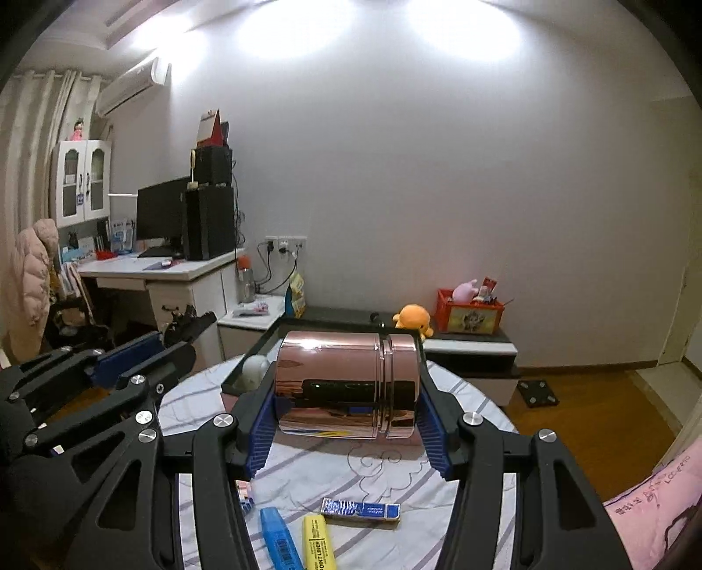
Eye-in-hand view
If I'm looking through this camera, how far away is the flat blue packet at pixel (362, 509)? Use a full sentence.
Along the camera's viewing axis, the flat blue packet at pixel (362, 509) is 20.9 cm out.
Please tell me the depth of the striped white tablecloth at pixel (316, 478) as seen from the camera. Use a full sentence.
The z-distance from the camera to the striped white tablecloth at pixel (316, 478) is 25.6 cm.
Depth reading at the white ball at pixel (255, 366)? Use a full sentence.
The z-distance from the camera to the white ball at pixel (255, 366) is 35.6 cm.
I wonder if the shiny rose-gold cylindrical tin at pixel (347, 386) is further away from the camera than the spot at (212, 306).
Nope.
Depth order question: does the spot at (286, 72) come after the spot at (356, 507) going away from the camera?
Yep.
hey which is further back, the spot at (358, 353) or the spot at (482, 208)
Use a full sentence.
For the spot at (358, 353) versus the spot at (482, 208), the deeper object is the spot at (482, 208).
